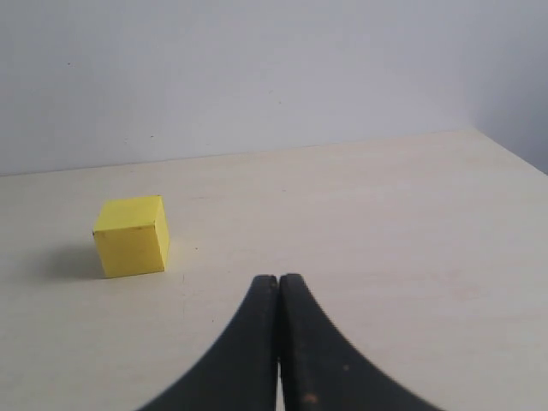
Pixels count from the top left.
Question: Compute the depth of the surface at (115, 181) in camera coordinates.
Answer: 56.0 centimeters.

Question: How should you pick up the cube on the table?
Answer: I should open my fingers wide enough, line them up with two opposite sides of the cube, and close them gently before lifting.

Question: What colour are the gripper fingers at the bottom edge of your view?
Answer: The gripper fingers are black.

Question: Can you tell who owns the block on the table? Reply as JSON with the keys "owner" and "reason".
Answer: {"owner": null, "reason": "I can't tell who owns the block from a photo."}

